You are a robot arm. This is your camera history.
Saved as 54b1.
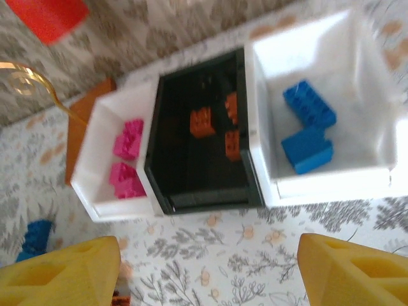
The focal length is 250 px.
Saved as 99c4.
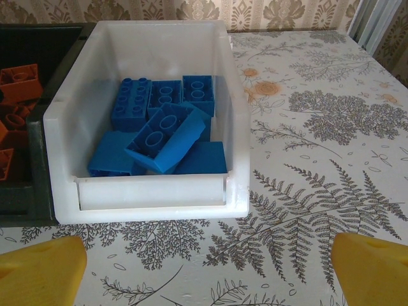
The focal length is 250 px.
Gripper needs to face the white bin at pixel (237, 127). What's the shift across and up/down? 0.019 m right; 0.021 m up
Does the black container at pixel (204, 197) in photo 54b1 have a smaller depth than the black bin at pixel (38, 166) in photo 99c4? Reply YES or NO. NO
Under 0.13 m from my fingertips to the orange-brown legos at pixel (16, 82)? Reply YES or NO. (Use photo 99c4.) NO
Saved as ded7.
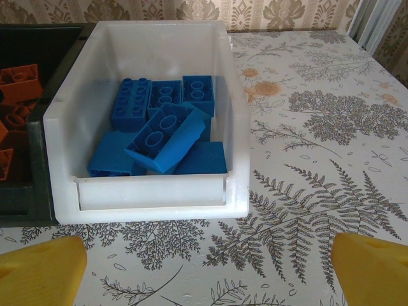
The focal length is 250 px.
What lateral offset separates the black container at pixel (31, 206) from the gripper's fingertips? 0.108 m left
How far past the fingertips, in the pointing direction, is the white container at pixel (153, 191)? 0.060 m
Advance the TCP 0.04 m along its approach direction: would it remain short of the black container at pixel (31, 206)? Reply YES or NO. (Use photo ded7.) YES
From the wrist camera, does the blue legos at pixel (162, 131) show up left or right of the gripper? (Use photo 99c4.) left
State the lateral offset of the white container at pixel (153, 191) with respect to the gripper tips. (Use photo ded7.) 0.033 m left
